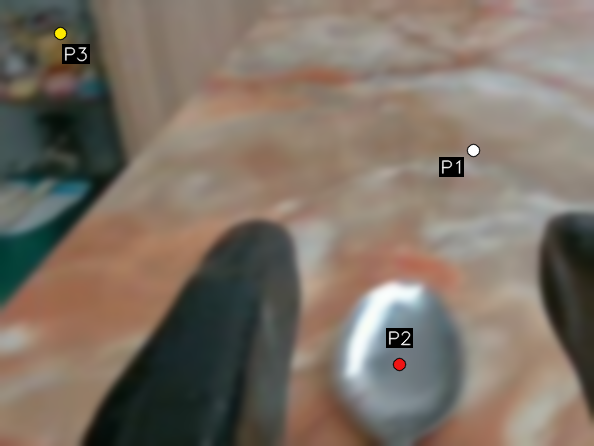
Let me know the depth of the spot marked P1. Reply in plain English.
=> The z-distance from the camera to the spot marked P1 is 37.1 centimeters.
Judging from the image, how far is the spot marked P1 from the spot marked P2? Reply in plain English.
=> The distance of the spot marked P1 from the spot marked P2 is about 19.8 centimeters.
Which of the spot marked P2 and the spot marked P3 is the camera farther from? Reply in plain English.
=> Checking the spot marked P2 against the spot marked P3, the farther from the camera turns out to be the spot marked P3.
